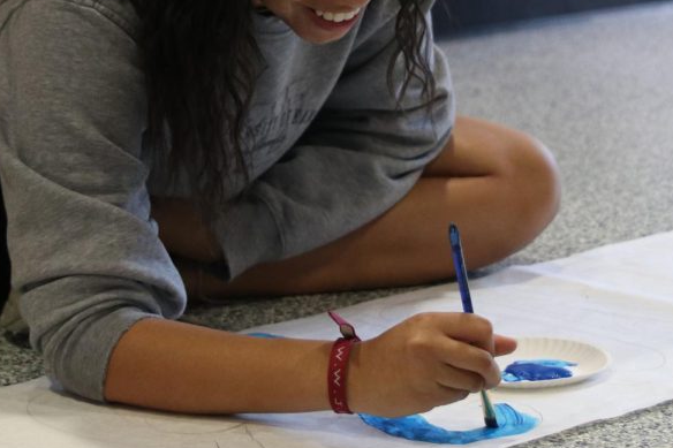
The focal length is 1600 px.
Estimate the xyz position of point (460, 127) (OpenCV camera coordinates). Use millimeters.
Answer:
(122, -96, 1586)

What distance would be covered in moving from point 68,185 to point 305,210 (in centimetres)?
36

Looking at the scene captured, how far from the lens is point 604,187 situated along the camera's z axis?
1.97m

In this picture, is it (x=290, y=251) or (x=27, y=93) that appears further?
(x=290, y=251)

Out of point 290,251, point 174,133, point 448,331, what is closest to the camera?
point 448,331

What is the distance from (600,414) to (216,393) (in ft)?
0.90

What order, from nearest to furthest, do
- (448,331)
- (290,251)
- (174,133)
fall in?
(448,331)
(174,133)
(290,251)

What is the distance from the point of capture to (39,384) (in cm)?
128

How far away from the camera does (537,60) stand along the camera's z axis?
3068 millimetres

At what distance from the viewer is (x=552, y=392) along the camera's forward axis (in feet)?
3.98

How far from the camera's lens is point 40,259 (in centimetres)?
114

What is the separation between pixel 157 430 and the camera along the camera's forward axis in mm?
1138

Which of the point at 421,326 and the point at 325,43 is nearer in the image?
the point at 421,326

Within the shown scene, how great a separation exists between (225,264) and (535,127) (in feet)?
3.38

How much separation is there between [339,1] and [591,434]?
35 cm

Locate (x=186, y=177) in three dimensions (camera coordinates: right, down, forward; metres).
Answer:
(-0.13, -0.04, 1.34)

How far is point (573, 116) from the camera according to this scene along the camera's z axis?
2467mm

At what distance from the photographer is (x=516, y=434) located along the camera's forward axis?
1.12 metres

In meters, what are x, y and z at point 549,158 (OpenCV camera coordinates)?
(0.21, -0.07, 1.60)

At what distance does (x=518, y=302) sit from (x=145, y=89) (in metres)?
0.46

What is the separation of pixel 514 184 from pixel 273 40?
0.40m

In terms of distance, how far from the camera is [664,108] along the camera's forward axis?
250 centimetres
